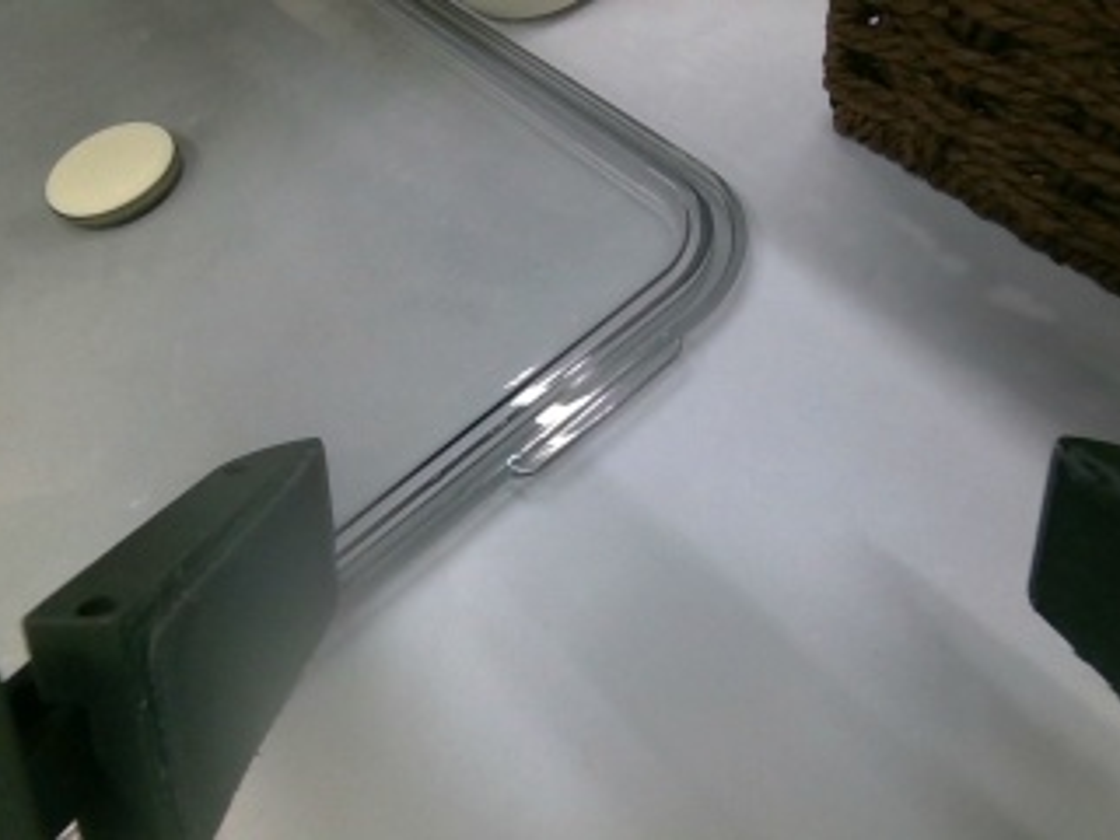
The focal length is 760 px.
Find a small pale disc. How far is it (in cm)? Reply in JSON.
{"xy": [113, 176], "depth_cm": 20.0}
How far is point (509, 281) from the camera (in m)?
0.166
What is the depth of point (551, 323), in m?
0.158
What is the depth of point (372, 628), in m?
0.131
